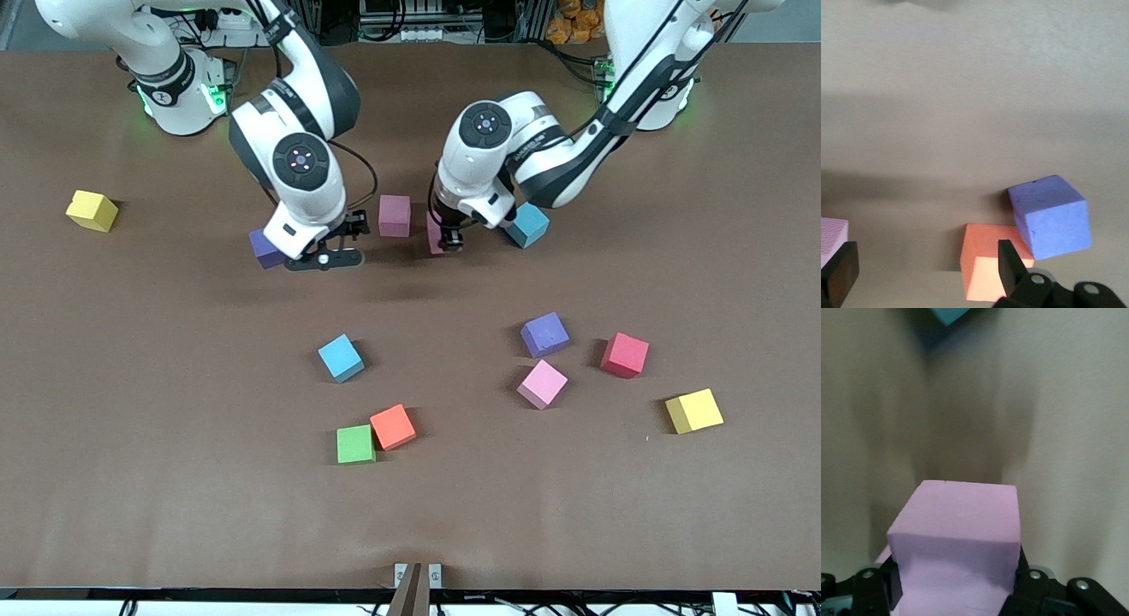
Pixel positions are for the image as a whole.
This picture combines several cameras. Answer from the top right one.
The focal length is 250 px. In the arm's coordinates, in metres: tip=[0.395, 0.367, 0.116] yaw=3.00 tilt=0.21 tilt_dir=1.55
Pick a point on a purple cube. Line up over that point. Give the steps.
Purple cube: at (1051, 215)
Going straight down, the gripper lands at: (931, 174)
Offset right in the image ≈ 0.114 m
Offset up in the image ≈ -0.021 m
Image right, in the arm's axes = (cos(yaw), sin(yaw)) = (cos(3.00), sin(3.00)) = (-0.990, 0.141)
Image up, in the arm's axes = (-sin(yaw), cos(yaw)) = (-0.141, -0.990)
Move = offset right × image right + offset up × image up = 0.114 × (-0.990, 0.141) + (-0.021) × (-0.141, -0.990) = (-0.110, 0.037) m
Target = tip + move = (0.395, 0.367) + (-0.110, 0.037) = (0.285, 0.404) m
Length of the move = √((-0.110)² + 0.037²) = 0.116 m
Lined up before the move (within 0.02 m)? 0.116 ≥ 0.02, so no
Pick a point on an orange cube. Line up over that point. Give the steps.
Orange cube: at (985, 261)
Going straight down, the gripper lands at: (931, 174)
Offset right in the image ≈ 0.052 m
Offset up in the image ≈ -0.070 m
Image right, in the arm's axes = (cos(yaw), sin(yaw)) = (cos(3.00), sin(3.00)) = (-0.990, 0.141)
Image up, in the arm's axes = (-sin(yaw), cos(yaw)) = (-0.141, -0.990)
Move = offset right × image right + offset up × image up = 0.052 × (-0.990, 0.141) + (-0.070) × (-0.141, -0.990) = (-0.042, 0.077) m
Target = tip + move = (0.395, 0.367) + (-0.042, 0.077) = (0.353, 0.444) m
Length of the move = √((-0.042)² + 0.077²) = 0.088 m
Lined up before the move (within 0.02 m)? 0.088 ≥ 0.02, so no
